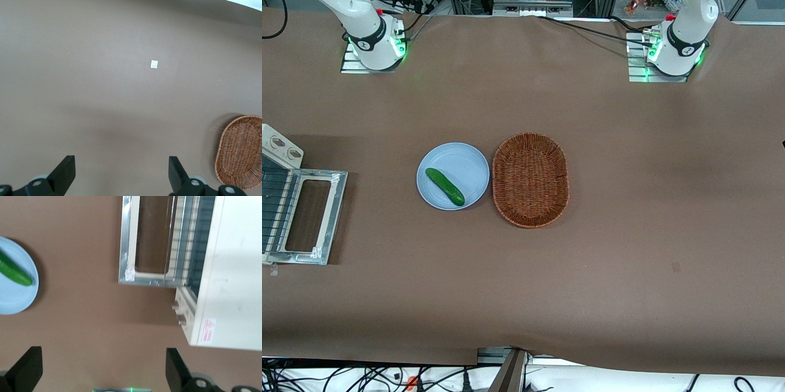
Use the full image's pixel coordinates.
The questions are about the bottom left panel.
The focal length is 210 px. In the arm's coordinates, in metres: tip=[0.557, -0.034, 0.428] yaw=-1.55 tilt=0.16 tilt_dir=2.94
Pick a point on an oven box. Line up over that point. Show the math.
Oven box: at (249, 253)
Where the gripper would land: (123, 251)
Error right in the picture: about 0.219 m
Error up in the picture: about 0.025 m
Picture right, in the arm's axes = (cos(yaw), sin(yaw)) = (cos(-1.55), sin(-1.55)) = (0.021, -1.000)
Picture up, in the arm's axes = (-sin(yaw), cos(yaw)) = (1.000, 0.021)
Move = error right * picture right + error up * picture up = 0.219 * (0.021, -1.000) + 0.025 * (1.000, 0.021) = (0.030, -0.218) m
New position = tip + move = (0.557, -0.034) + (0.030, -0.218) = (0.587, -0.252) m
Length of the move = sqrt(0.030^2 + (-0.218)^2) = 0.220 m
Lined up before the move (within 0.02 m)? 0.220 >= 0.02, so no
